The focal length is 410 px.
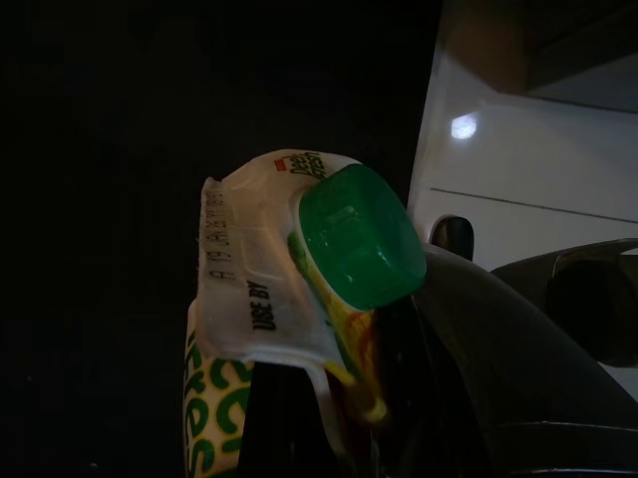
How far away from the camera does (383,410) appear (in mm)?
67

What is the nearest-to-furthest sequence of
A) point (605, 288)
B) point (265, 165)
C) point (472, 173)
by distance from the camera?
point (265, 165) < point (605, 288) < point (472, 173)

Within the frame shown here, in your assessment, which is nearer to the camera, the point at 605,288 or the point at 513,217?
the point at 605,288

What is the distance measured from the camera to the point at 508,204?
1.980 feet

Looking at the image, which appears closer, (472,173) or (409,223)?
(409,223)

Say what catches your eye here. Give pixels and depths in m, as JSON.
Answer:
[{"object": "green cap", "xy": [359, 236], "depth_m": 0.067}, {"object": "white pouch", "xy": [263, 300], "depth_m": 0.067}]

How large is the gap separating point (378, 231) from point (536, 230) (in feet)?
2.048

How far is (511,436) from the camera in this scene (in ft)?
0.270

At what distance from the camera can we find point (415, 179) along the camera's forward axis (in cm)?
58.8

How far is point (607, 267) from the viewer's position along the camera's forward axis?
0.918 feet

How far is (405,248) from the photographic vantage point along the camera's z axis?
7.1 cm

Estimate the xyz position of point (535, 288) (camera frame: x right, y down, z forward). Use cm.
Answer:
(16.9, 4.1, 31.9)

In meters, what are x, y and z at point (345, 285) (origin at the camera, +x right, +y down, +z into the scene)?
(0.004, 0.009, 0.071)

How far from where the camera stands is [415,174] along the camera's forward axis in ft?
1.931

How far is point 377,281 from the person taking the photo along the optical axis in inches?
2.72

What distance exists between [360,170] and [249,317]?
0.033 meters
